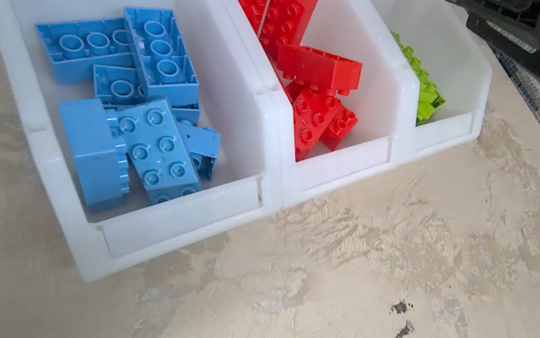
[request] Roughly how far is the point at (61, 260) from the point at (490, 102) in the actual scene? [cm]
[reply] About 48 centimeters apart.
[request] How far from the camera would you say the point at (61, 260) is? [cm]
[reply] Looks like 24 centimeters.
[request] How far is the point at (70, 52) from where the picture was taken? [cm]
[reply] 28 centimeters.
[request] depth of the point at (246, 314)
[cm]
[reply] 25 centimeters from the camera.
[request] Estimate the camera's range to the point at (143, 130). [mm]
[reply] The point at (143, 130) sits about 241 millimeters away.
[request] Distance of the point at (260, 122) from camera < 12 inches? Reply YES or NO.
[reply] YES
